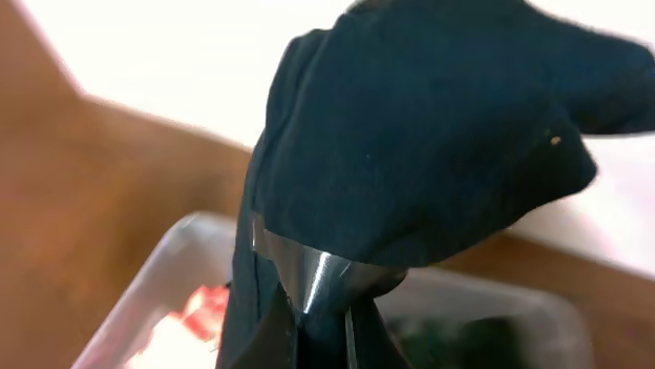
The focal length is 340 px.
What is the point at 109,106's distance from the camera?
779mm

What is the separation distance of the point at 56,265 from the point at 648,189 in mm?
765

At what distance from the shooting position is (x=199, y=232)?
0.370 m

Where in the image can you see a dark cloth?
[432,151]

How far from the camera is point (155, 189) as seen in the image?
59.1 centimetres

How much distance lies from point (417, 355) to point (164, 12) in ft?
1.860

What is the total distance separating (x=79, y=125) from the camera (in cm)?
73.9

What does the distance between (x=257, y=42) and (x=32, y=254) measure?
1.559 feet

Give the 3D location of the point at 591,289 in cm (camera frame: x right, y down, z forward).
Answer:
(33.0, 13.1, 42.5)

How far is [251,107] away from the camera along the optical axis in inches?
22.48

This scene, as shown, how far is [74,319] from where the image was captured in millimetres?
447

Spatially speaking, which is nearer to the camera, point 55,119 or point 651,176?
point 651,176

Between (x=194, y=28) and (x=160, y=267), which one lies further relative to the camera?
(x=194, y=28)

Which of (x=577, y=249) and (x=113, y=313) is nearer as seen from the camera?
(x=113, y=313)

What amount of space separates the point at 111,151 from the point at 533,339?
74.2 cm

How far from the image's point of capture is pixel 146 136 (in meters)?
0.695

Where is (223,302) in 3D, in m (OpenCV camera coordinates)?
(-0.100, 0.113, 0.326)

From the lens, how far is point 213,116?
0.645 metres
